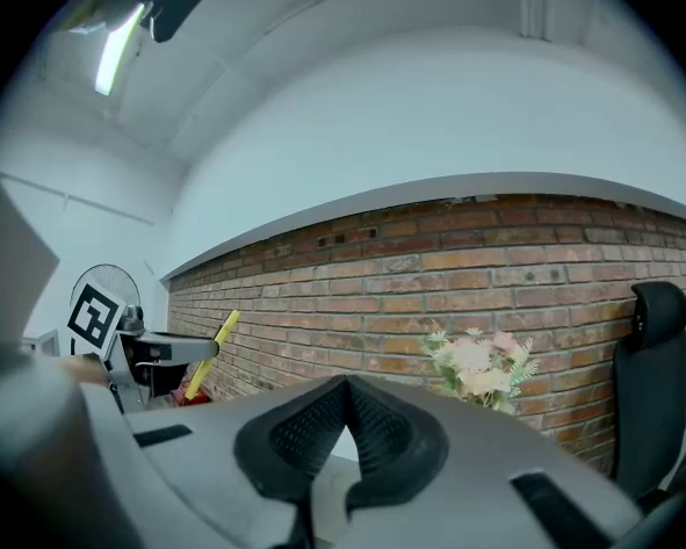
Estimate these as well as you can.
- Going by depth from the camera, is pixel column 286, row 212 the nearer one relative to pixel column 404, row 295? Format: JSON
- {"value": false}
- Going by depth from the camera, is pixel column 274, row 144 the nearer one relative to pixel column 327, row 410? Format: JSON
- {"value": false}
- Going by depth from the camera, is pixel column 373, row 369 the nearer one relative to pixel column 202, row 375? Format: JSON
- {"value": false}
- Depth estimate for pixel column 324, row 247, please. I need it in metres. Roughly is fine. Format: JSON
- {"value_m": 0.63}
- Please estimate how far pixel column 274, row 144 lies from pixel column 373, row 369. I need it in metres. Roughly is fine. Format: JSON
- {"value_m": 1.02}
